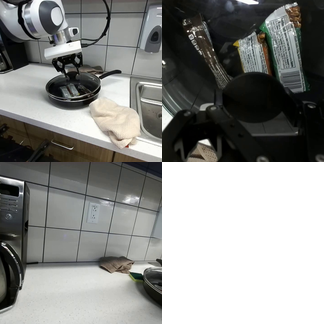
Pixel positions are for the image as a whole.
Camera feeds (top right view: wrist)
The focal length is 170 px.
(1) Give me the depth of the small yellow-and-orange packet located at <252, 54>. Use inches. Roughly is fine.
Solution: 9
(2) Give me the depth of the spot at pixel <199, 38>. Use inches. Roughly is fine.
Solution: 9
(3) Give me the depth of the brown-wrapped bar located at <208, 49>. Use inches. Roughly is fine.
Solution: 9
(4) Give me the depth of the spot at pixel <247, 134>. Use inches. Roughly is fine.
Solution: 3
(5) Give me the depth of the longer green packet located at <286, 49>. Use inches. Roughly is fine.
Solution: 9
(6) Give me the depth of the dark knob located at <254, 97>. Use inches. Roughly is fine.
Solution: 6
